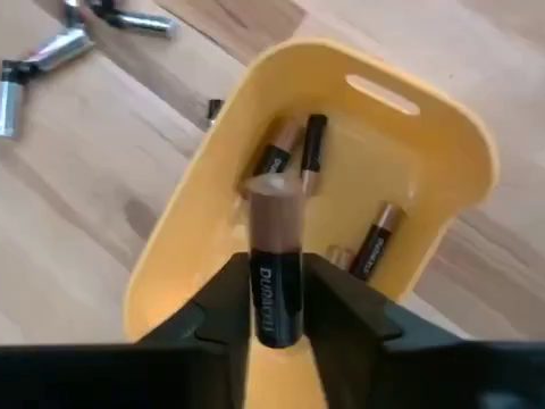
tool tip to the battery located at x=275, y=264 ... 2.4 cm
